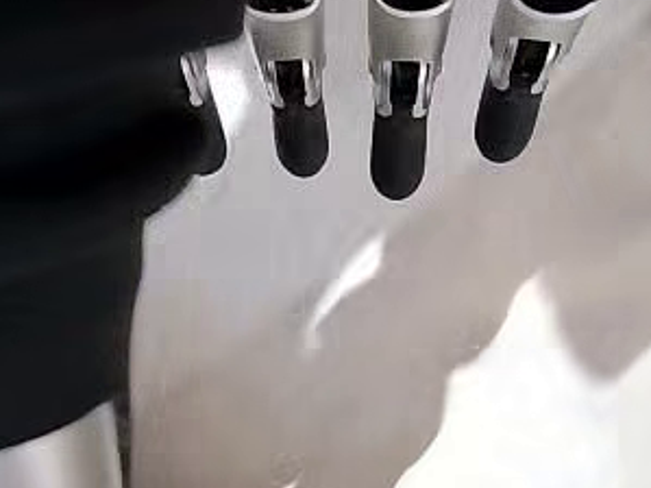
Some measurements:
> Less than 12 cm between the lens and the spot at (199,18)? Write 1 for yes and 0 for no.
1
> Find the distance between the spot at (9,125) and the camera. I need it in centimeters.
7.2 cm
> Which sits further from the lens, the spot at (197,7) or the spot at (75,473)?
the spot at (75,473)
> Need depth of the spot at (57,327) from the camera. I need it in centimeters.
9.8 cm
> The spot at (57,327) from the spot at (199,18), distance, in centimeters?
4.8 cm
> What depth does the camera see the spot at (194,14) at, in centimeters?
7.8 cm
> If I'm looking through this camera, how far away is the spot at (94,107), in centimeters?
8.4 cm
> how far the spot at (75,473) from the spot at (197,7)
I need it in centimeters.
7.5 cm
